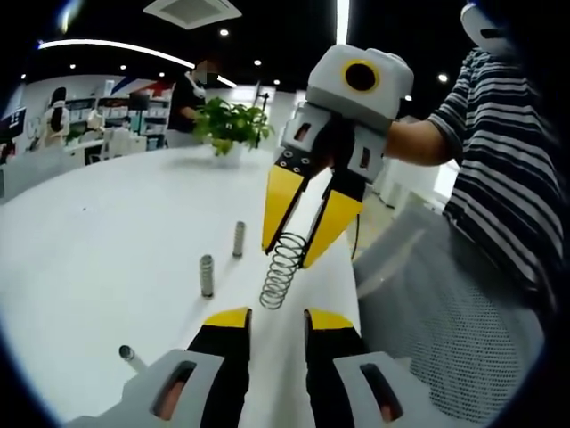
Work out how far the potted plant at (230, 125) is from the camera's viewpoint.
725 mm
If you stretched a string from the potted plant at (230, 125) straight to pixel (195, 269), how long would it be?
699 mm
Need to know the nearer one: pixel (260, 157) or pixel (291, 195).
pixel (291, 195)
